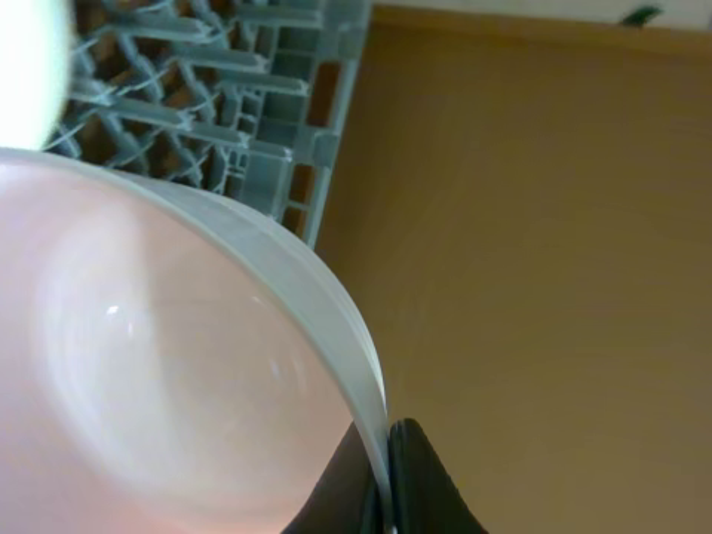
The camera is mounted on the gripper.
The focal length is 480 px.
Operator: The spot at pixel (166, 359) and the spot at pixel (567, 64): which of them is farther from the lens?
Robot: the spot at pixel (567, 64)
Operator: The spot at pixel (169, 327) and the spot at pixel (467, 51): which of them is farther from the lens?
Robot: the spot at pixel (467, 51)
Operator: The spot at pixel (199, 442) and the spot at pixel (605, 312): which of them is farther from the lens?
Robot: the spot at pixel (605, 312)
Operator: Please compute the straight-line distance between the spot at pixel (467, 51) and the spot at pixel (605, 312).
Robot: 32.6 cm
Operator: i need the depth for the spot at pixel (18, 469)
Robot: 12.9 cm
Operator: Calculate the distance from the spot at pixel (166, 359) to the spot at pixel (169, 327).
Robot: 1.0 cm
